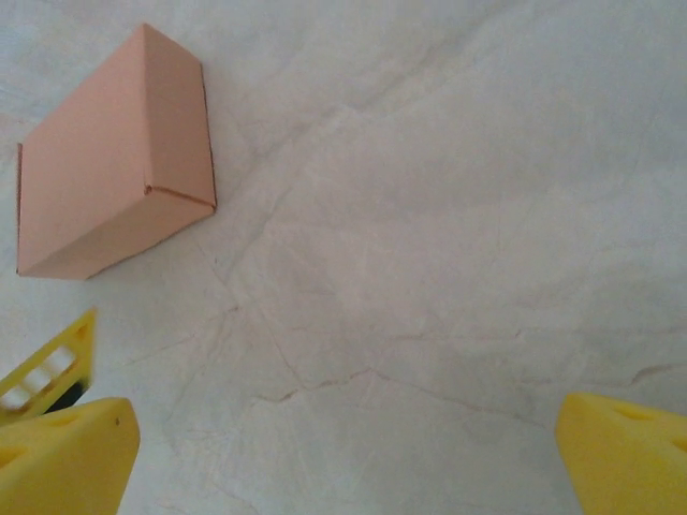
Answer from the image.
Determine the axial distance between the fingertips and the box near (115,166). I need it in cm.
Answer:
15.2 centimetres
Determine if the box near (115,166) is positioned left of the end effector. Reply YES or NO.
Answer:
YES
